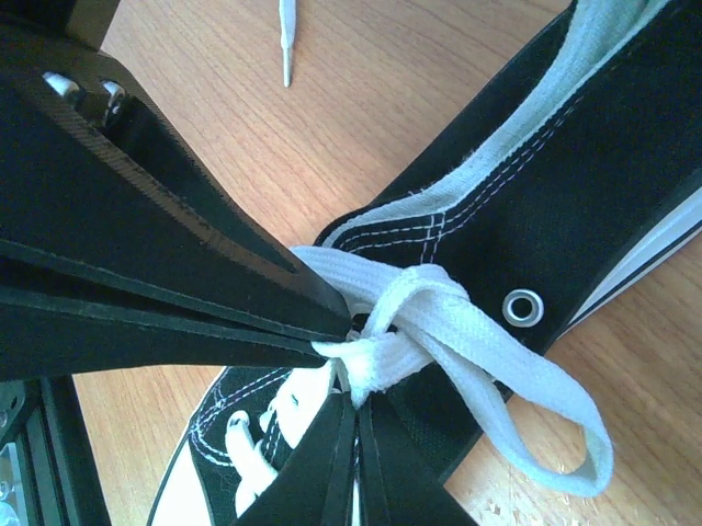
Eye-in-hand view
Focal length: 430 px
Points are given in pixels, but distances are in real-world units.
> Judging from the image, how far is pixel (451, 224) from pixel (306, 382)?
5.4 centimetres
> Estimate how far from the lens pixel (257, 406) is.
14.6 centimetres
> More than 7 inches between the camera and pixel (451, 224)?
no
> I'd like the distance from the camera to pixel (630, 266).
10.3 centimetres
